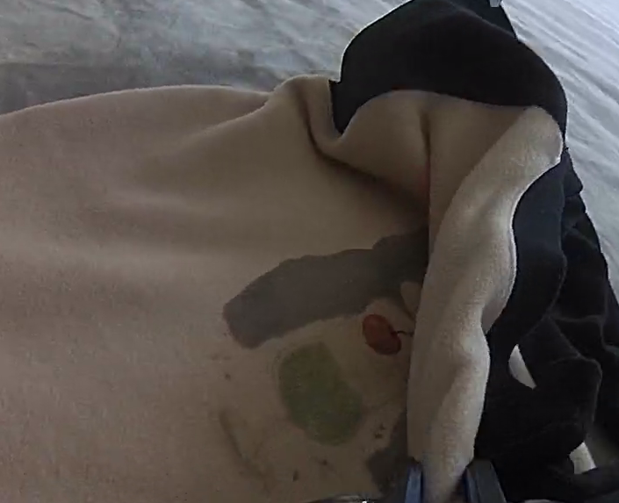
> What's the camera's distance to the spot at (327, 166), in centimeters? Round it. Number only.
27
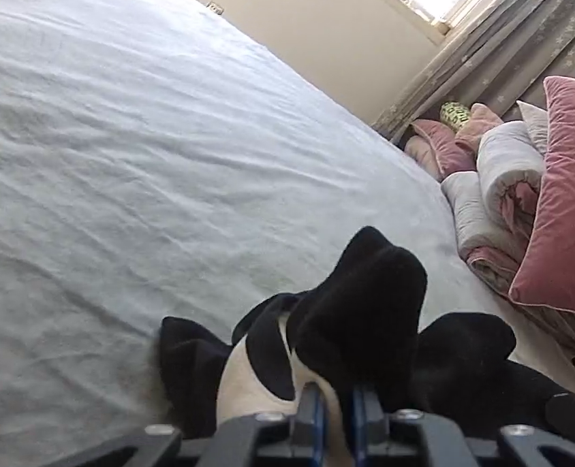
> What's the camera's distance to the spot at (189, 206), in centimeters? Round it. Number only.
48
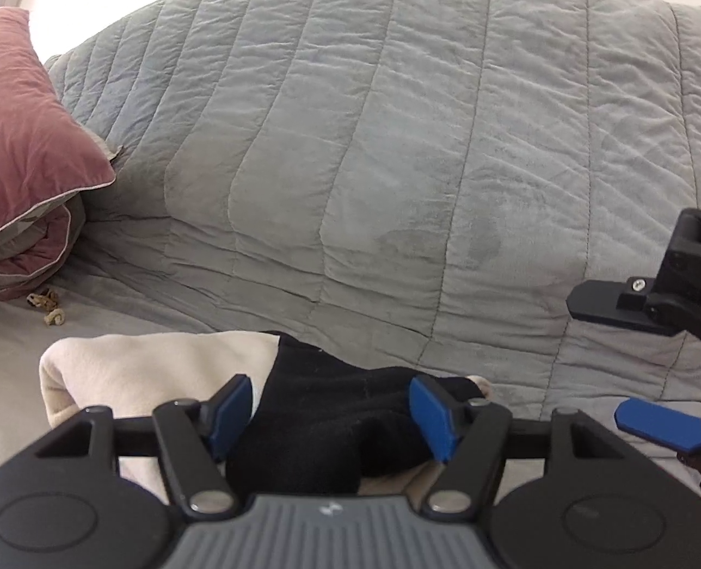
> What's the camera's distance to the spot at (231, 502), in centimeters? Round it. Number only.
6
